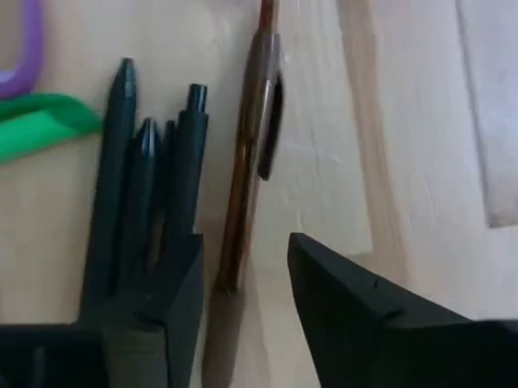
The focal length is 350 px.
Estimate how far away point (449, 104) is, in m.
0.133
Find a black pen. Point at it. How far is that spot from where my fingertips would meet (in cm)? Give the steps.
Where the fingertips would meet: at (256, 254), depth ≈ 10.9 cm
Black pen: at (139, 195), depth ≈ 11.8 cm
Ahead = object depth − fingertip depth = 11.8 − 10.9 = 0.9 cm
Right of the fingertips ≈ -3.8 cm
Down from the fingertips ≈ -1.8 cm
Total distance = √(ahead² + right² + down²) = √(0.9² + (-3.8)² + (-1.8)²) = 4.3 cm
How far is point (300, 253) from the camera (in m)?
0.093
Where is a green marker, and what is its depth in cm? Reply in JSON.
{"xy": [31, 122], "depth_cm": 11.3}
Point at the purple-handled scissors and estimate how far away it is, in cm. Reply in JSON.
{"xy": [4, 84], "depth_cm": 11.6}
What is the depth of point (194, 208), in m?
0.121
